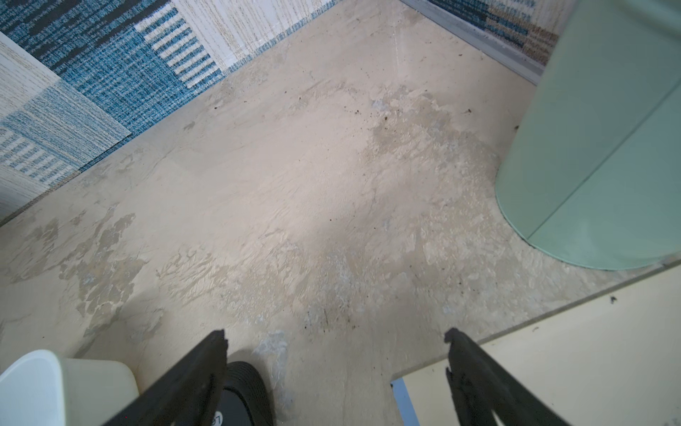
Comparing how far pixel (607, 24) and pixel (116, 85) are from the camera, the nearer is pixel (607, 24).
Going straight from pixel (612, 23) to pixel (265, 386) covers twenty-six centimetres.
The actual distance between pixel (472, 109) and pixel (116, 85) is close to fifty-five centimetres.
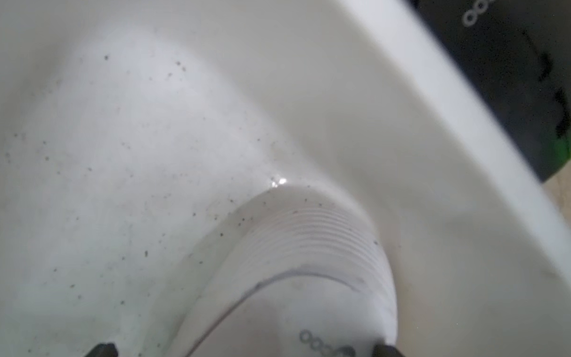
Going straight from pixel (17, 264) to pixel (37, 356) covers three centimetres.
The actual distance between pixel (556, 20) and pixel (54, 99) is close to fourteen centimetres.
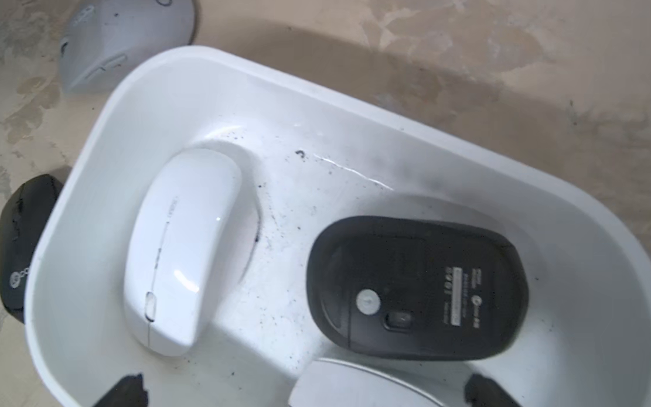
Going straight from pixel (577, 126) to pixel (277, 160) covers sixteen centimetres.
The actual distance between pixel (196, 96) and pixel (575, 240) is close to nineteen centimetres.
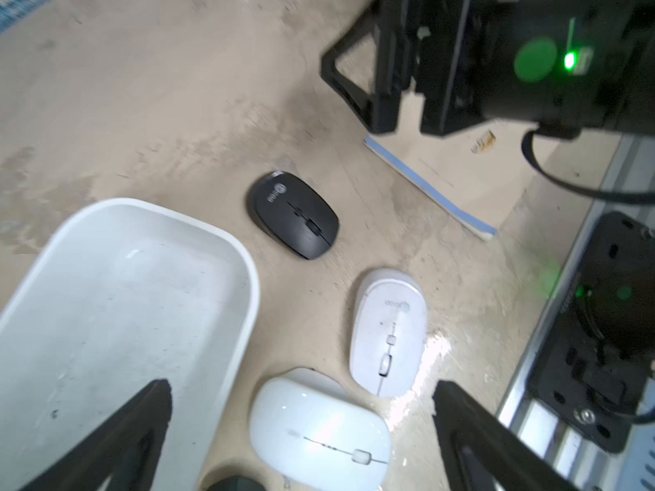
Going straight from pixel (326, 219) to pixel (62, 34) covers thirty-eight centimetres.
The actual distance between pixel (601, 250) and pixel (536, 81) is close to twenty-four centimetres.
